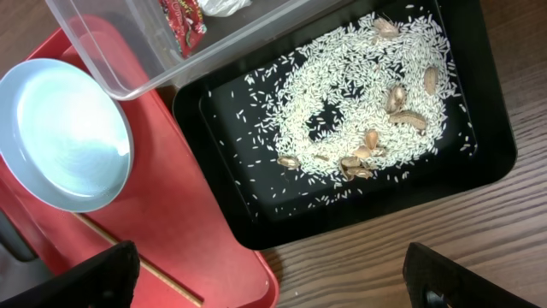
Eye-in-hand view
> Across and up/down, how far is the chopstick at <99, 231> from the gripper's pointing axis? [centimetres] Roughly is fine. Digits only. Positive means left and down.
(+23, +18)
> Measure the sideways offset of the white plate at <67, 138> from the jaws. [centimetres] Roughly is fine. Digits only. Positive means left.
+26
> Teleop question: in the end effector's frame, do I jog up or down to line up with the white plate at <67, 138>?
down
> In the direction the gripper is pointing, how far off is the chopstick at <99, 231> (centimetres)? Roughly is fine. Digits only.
22
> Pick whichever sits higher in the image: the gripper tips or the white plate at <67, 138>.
the white plate at <67, 138>
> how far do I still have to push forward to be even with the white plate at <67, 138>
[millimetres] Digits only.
246
